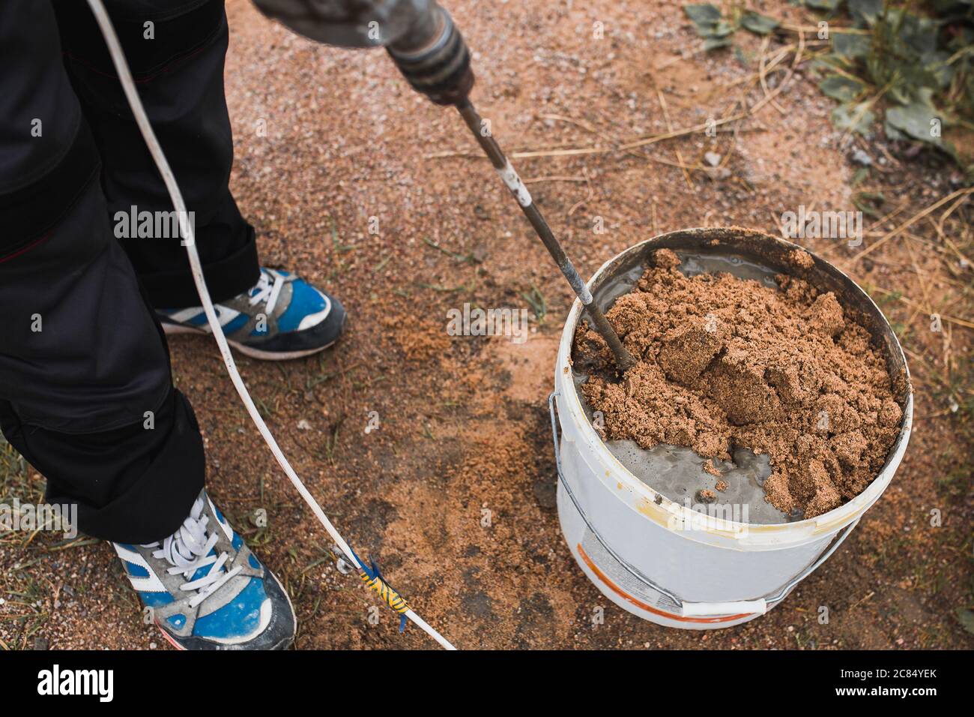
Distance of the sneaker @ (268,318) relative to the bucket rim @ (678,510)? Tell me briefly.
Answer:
Looks like 58.1 centimeters.
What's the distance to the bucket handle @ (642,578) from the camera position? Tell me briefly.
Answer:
Somewhere near 112.1 centimeters.
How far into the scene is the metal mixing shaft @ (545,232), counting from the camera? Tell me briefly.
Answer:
The camera is 99.0 centimeters from the metal mixing shaft @ (545,232).
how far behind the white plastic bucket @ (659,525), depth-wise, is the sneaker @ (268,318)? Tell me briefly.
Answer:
by 33.8 centimeters
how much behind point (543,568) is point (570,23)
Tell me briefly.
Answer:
40.1 centimeters farther.
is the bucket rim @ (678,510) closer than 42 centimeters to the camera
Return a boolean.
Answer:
False
